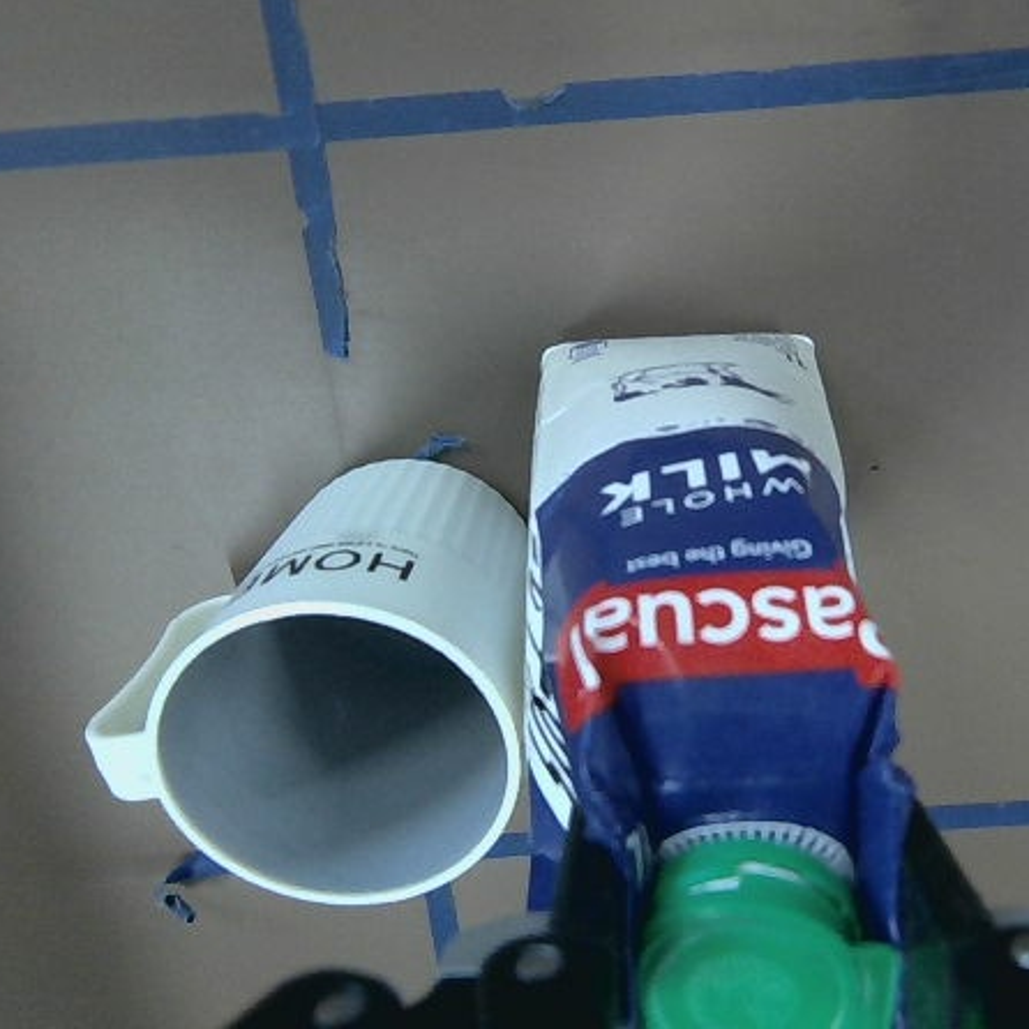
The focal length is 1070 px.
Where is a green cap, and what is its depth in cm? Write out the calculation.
Location: (753, 947)
Edge pixels: (647, 934), (857, 934)
Apparent size = 857 − 647 = 210 px
Actual size ≈ 2.7 cm
Depth = focal length × actual size / apparent size = 1070 × 2.7 / 210 = 13.8 cm
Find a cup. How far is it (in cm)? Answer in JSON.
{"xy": [319, 718], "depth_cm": 30.4}
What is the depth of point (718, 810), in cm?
14.1
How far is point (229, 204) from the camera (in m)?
0.29
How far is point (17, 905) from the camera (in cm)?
37.6
